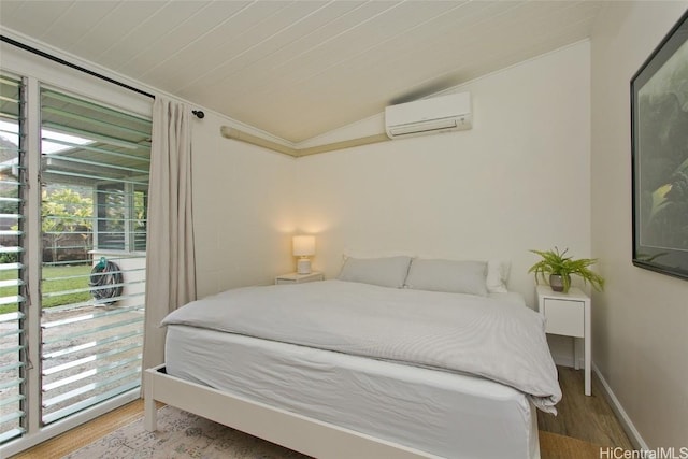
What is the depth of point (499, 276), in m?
2.830
